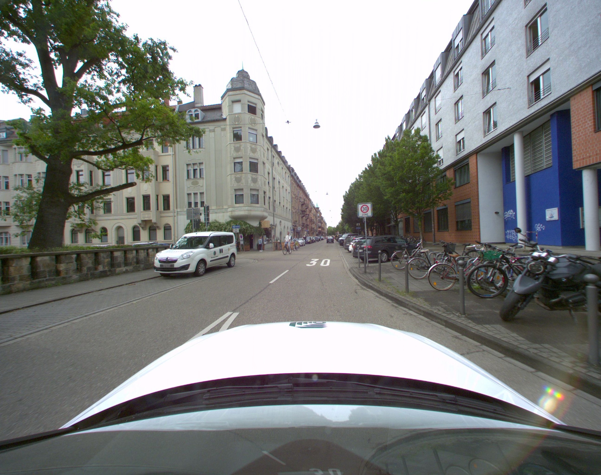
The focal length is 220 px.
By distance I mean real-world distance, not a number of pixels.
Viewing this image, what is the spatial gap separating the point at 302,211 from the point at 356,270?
55.9 meters

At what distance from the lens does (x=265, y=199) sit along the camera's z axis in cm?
2879

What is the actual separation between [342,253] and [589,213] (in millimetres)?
13910

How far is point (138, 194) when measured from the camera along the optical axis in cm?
2770

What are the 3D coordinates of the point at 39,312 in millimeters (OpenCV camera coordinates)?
(-5864, 1653, 4965)

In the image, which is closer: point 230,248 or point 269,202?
point 230,248

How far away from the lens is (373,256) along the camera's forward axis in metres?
12.1

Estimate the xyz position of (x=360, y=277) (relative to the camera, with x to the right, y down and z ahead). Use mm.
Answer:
(1939, 1441, 7864)

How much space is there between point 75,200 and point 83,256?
586 centimetres

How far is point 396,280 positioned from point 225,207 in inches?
945

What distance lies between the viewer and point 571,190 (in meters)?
11.2

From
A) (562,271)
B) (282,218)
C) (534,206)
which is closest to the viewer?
(562,271)

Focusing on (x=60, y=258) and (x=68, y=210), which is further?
(x=68, y=210)

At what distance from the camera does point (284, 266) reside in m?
12.1

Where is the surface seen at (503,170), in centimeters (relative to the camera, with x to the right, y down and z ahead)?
(1435, -470, 1628)

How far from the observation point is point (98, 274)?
8763 millimetres

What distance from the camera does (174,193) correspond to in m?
27.9

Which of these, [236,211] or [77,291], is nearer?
[77,291]

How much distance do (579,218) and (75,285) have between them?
21.7 meters

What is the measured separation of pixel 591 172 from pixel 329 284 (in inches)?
500

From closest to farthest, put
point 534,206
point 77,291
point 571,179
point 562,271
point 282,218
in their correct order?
point 562,271, point 77,291, point 571,179, point 534,206, point 282,218

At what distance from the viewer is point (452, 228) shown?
20837mm

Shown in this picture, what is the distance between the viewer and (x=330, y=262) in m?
13.6
